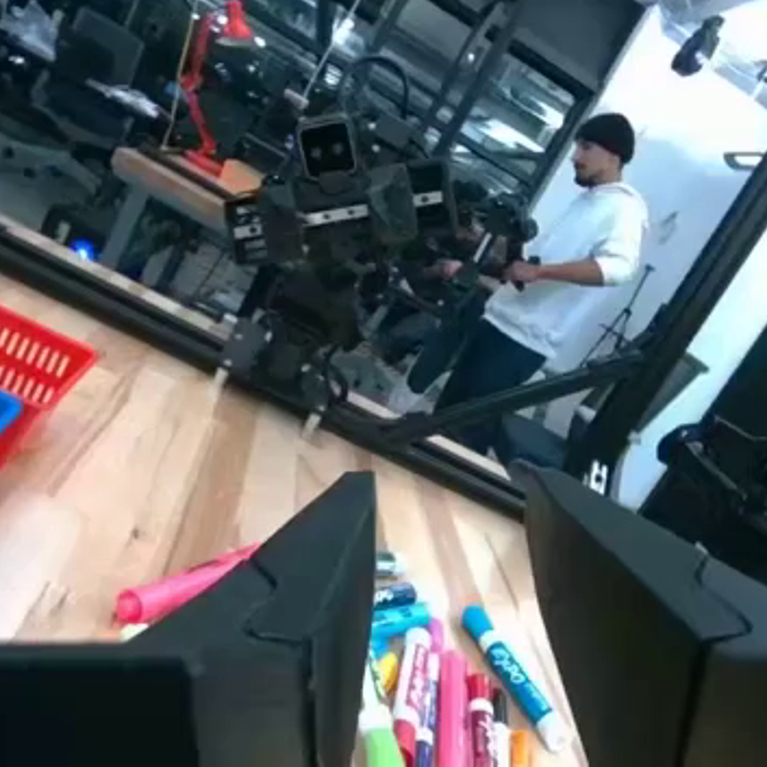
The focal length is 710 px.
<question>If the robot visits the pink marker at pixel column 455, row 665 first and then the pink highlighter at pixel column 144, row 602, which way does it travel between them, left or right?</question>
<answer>Left</answer>
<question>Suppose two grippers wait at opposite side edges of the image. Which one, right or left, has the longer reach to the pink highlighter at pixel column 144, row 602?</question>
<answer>Right</answer>
